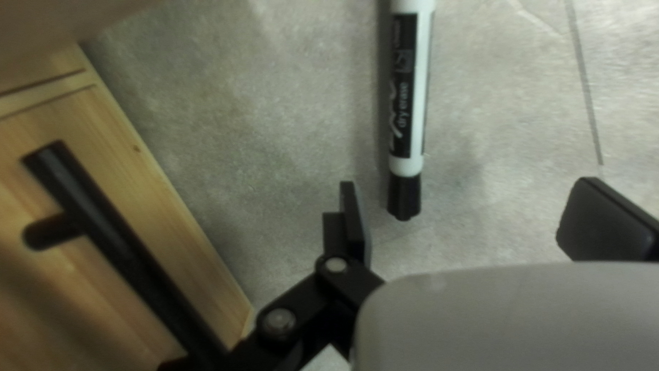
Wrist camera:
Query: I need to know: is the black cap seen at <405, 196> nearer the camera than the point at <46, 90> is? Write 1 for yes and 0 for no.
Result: 0
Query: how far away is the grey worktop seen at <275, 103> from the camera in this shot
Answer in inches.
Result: 7.4 in
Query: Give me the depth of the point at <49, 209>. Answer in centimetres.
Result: 13.3 cm
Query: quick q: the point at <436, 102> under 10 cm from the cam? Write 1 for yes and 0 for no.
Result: 0
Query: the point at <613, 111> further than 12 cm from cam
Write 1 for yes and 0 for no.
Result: 1
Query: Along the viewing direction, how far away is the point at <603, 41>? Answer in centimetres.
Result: 16.7 cm
